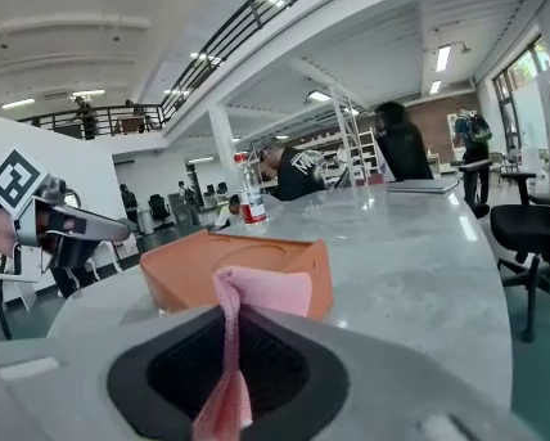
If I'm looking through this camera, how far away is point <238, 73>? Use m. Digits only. 2.47
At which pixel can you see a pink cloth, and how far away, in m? <230, 295>, 0.10 meters
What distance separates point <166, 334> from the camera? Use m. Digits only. 0.07
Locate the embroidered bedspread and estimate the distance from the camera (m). Not in view.
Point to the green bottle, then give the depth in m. Not found.
